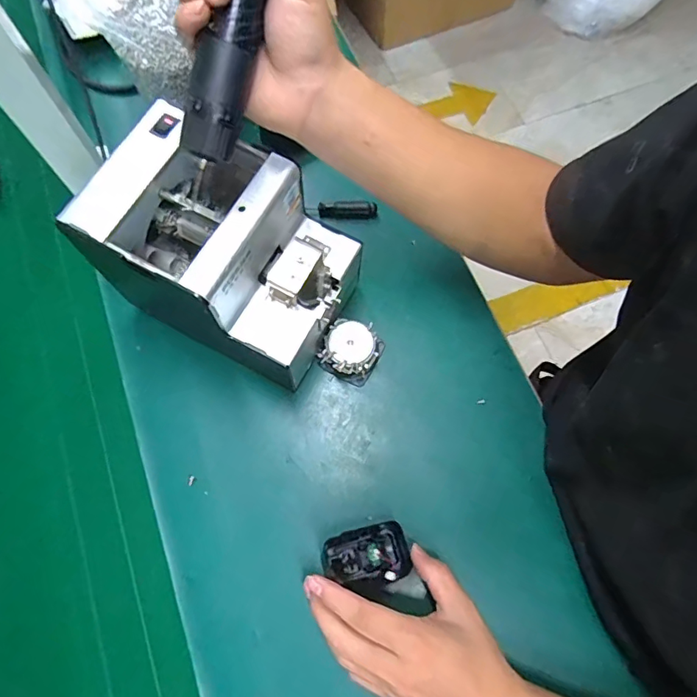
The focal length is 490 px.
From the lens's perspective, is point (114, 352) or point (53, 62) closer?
point (114, 352)

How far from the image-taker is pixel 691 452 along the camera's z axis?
244 mm

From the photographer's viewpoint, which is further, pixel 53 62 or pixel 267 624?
pixel 53 62

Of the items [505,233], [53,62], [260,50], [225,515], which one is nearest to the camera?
[260,50]

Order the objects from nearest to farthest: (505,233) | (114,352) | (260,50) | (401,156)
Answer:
(260,50) < (401,156) < (505,233) < (114,352)

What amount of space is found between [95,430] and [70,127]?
26.7 cm

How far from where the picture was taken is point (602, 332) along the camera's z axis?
4.042ft

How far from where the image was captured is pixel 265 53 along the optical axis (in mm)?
284

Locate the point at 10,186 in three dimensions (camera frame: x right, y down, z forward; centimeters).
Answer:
(-35.5, -17.0, 51.2)

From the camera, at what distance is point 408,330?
46.5 cm

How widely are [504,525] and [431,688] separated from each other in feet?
0.470

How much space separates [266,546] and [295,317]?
0.626 feet

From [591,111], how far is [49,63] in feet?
5.030

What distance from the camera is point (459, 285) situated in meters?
0.471

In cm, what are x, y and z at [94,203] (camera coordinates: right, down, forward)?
(-17.5, -10.0, 33.7)

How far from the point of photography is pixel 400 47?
1.584 m

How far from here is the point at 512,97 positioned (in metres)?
1.512

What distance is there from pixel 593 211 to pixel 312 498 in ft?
0.997

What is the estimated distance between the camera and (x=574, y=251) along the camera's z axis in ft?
1.153

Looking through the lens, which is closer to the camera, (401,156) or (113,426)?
(401,156)

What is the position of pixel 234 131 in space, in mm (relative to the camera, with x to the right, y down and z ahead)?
(-69, -132, 297)

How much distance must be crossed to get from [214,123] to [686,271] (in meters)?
0.264

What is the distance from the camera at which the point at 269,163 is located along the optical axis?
0.359m
